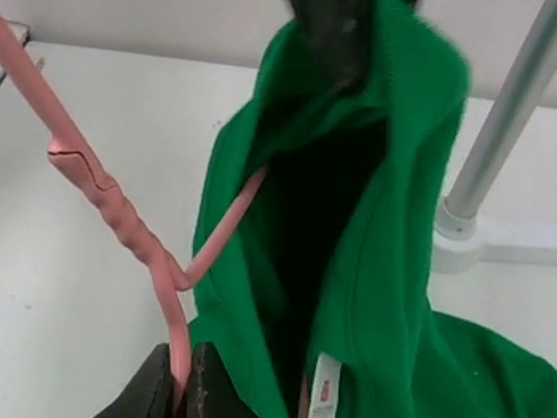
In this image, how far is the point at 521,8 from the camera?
0.621m

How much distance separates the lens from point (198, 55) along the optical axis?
679 millimetres

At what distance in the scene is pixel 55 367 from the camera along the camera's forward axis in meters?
0.402

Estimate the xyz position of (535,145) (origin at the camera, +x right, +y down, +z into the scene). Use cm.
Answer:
(24.0, -5.7, 62.9)

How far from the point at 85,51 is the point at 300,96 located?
0.573 meters

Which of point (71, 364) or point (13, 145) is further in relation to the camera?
point (13, 145)

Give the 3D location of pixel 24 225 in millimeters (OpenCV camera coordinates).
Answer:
(-202, 13, 487)

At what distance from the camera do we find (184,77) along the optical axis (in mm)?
649

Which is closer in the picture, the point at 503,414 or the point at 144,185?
the point at 503,414

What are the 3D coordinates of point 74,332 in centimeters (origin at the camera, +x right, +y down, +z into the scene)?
(-14.3, 8.6, 42.3)

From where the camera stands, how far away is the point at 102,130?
0.579 metres

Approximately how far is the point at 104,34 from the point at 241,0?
152mm

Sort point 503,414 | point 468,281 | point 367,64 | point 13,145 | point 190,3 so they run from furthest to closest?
1. point 190,3
2. point 13,145
3. point 468,281
4. point 503,414
5. point 367,64

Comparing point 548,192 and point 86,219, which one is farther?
point 548,192

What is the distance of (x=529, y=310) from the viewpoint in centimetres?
48.5

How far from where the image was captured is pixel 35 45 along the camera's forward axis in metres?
0.665

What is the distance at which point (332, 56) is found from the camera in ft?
0.455

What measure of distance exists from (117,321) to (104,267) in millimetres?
52

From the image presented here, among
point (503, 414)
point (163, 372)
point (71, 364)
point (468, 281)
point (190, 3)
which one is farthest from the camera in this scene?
point (190, 3)

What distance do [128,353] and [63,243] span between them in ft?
0.380

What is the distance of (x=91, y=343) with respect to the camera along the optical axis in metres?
0.419

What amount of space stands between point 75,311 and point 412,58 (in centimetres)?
36.2

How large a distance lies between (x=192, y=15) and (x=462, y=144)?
29.2 cm
